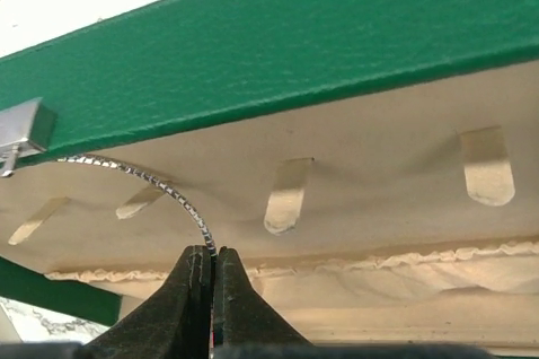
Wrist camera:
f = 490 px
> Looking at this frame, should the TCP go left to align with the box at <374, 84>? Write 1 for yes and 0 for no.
0
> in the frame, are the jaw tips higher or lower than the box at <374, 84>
lower
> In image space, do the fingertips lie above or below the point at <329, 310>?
above
